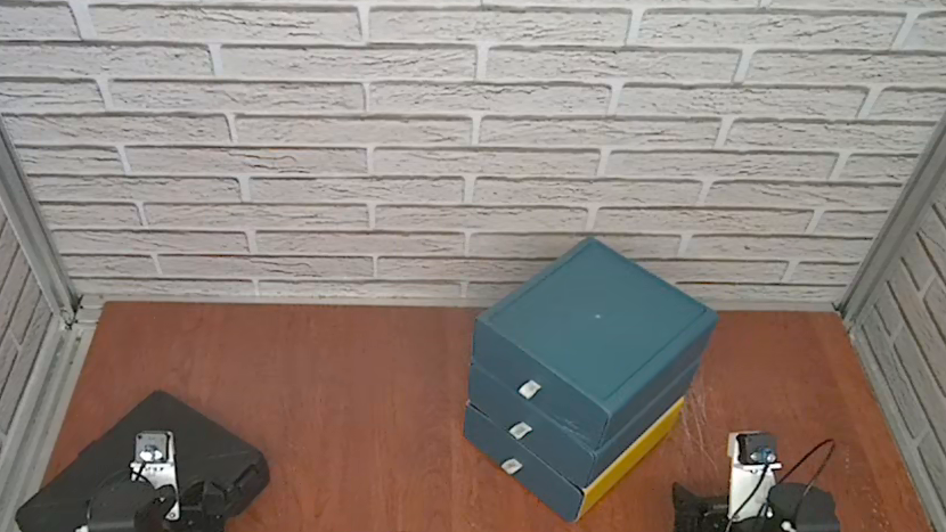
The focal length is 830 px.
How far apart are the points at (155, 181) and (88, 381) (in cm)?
28.7
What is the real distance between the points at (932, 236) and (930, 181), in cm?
7.6
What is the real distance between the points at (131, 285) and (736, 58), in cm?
88.4
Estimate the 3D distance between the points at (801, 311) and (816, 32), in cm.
43.3
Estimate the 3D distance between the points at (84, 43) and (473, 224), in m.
0.535
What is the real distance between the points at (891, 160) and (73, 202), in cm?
109.2
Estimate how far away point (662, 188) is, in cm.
111.8
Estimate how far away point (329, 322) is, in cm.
121.9
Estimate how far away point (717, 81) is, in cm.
99.4
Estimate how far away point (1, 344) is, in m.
1.091
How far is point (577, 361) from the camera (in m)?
0.866
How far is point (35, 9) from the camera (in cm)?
92.9
